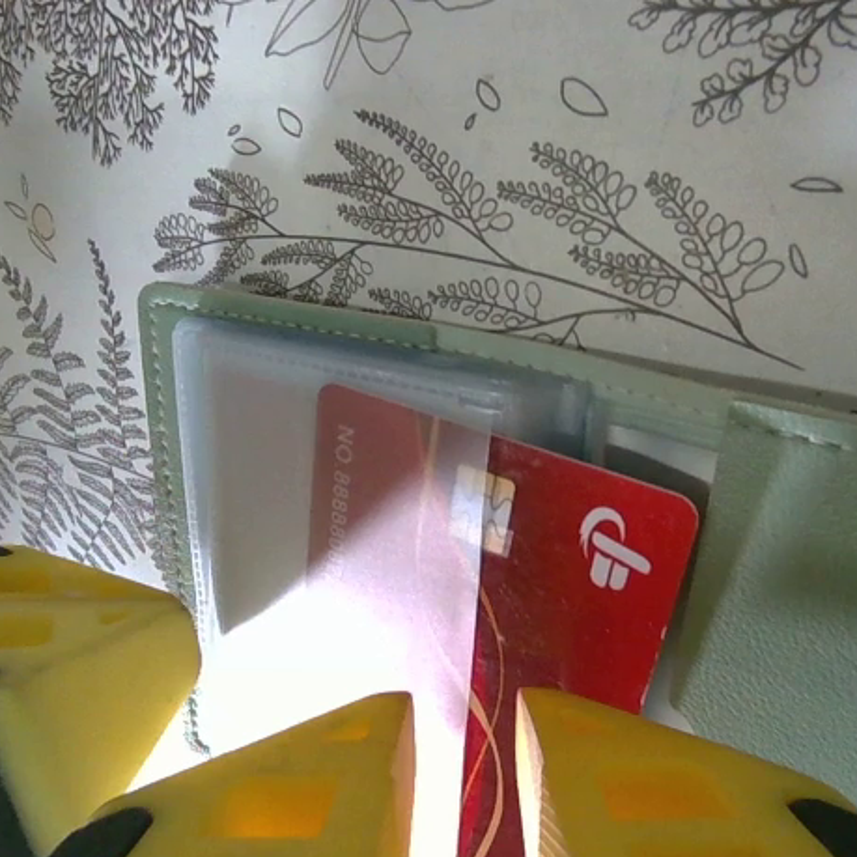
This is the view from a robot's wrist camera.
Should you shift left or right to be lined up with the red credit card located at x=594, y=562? Confirmed: right.
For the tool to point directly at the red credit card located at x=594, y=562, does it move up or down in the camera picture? Should be up.
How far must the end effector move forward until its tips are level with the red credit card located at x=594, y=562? Close to 6 millimetres.
